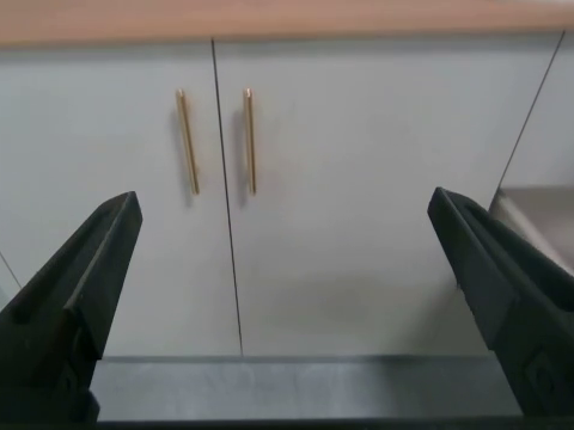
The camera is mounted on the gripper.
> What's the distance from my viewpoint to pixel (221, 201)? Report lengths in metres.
Somewhere near 0.586 metres.
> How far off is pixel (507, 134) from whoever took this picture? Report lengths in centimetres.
55.0 centimetres from the camera.
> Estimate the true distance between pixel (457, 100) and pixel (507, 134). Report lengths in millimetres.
roughly 97 millimetres
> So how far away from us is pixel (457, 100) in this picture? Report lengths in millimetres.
That's 513 millimetres.
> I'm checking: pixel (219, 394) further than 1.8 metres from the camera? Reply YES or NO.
NO
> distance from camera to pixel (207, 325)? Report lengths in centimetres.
Maybe 78.6 centimetres.
